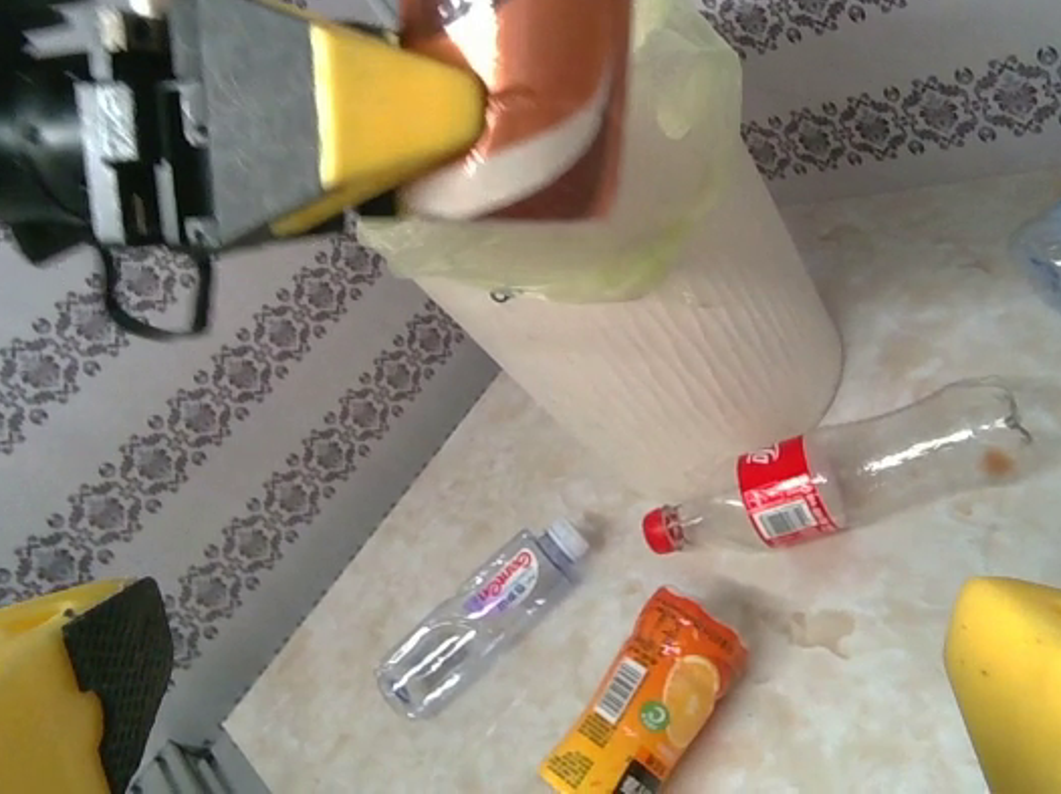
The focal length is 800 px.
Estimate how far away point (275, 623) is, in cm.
83.9
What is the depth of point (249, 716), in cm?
72.7
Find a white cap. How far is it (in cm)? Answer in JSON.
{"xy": [563, 533], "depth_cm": 59.5}
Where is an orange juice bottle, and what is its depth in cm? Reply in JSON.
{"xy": [680, 662], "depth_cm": 43.0}
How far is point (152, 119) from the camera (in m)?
0.192
